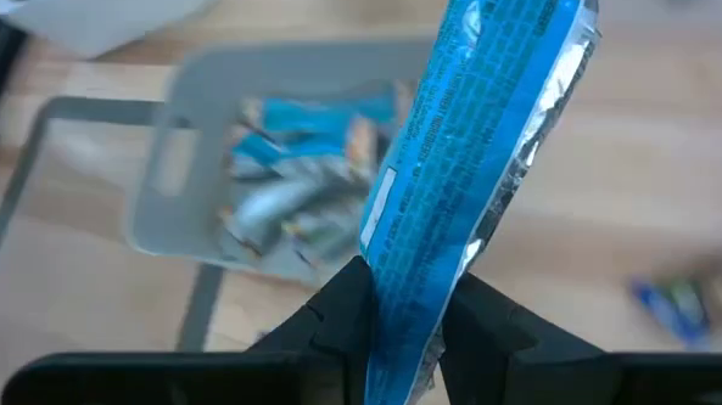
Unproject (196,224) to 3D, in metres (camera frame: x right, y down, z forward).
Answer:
(-0.119, 0.016, 0.286)

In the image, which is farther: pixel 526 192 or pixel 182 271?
pixel 182 271

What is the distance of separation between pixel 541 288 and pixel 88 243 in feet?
1.227

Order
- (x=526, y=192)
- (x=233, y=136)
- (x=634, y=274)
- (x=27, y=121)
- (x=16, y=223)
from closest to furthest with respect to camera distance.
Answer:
(x=634, y=274) → (x=526, y=192) → (x=233, y=136) → (x=16, y=223) → (x=27, y=121)

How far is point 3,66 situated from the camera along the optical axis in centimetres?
46.6

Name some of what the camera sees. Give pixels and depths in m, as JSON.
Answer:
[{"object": "blue granola bar", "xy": [471, 164], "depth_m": 0.072}]

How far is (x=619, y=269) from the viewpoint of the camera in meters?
0.223

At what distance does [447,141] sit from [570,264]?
0.197 m

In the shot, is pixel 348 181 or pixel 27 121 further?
pixel 27 121

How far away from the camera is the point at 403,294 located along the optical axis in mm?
82

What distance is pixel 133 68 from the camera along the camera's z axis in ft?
1.318

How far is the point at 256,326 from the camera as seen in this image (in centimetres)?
28.2

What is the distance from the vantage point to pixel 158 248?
0.243 meters

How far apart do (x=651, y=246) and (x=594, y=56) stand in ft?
0.419

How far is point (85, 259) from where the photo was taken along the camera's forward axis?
13.81 inches

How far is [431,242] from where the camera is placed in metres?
0.077

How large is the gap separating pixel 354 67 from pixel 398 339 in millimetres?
204

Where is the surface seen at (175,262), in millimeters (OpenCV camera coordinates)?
(-150, 48, 319)
